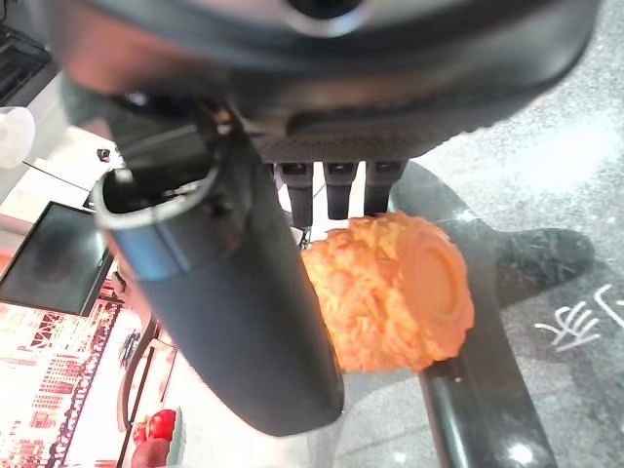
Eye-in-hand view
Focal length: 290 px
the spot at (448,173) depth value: 20.7 centimeters
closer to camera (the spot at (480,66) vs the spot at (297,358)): the spot at (480,66)
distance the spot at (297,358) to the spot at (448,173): 18.5 centimeters
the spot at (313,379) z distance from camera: 8.1 centimeters
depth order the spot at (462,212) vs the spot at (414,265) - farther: the spot at (462,212)
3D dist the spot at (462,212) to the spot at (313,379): 15.4 centimeters
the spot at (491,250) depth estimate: 16.3 centimeters
